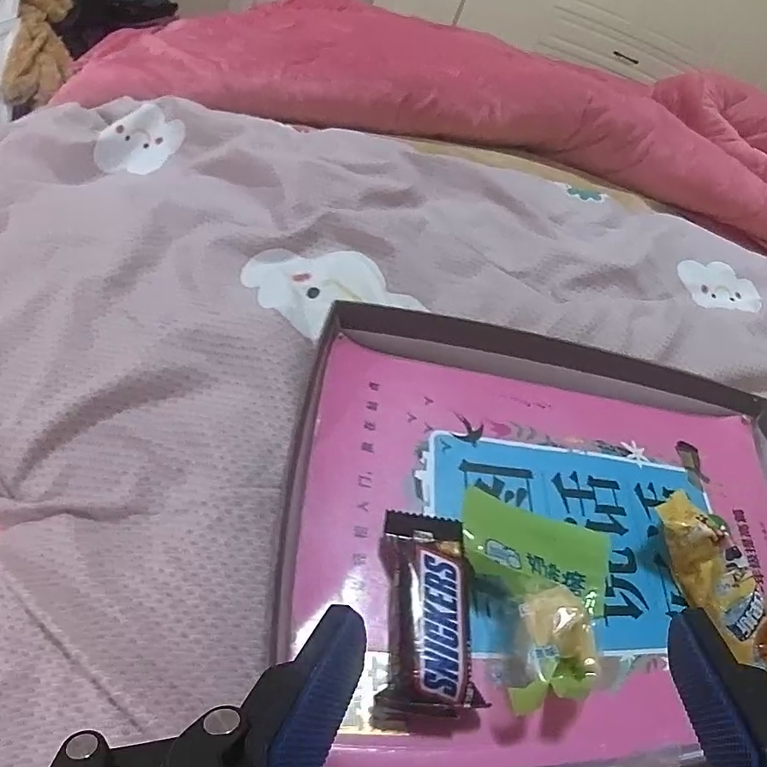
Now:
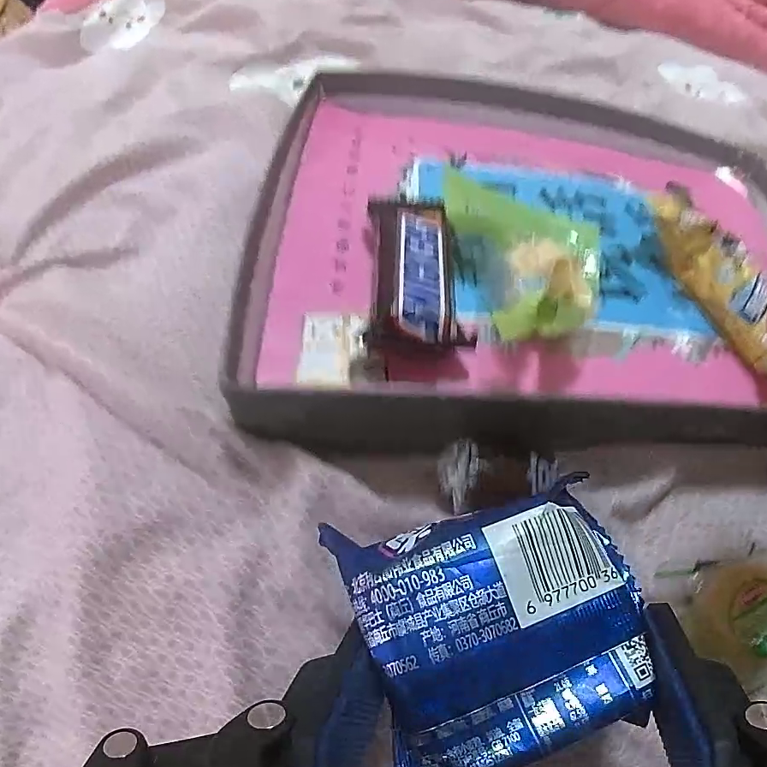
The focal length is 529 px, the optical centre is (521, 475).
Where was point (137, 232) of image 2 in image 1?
[146, 489]
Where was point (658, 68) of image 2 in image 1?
[677, 269]
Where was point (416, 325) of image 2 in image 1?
[436, 688]
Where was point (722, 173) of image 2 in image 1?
[731, 421]
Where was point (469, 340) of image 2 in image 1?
[485, 700]
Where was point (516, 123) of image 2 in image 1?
[535, 376]
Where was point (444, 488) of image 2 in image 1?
out of view
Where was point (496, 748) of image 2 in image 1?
out of view
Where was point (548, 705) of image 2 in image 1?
out of view
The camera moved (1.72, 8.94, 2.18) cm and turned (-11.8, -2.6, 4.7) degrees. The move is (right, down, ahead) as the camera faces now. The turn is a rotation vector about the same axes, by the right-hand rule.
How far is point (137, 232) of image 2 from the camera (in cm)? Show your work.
In image 1: (146, 489)
Lens distortion: too large to triangulate
Depth by eye: about 17.0 cm
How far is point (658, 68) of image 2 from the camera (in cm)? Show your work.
In image 1: (677, 269)
Lens distortion: too large to triangulate
Depth by eye: about 37.9 cm
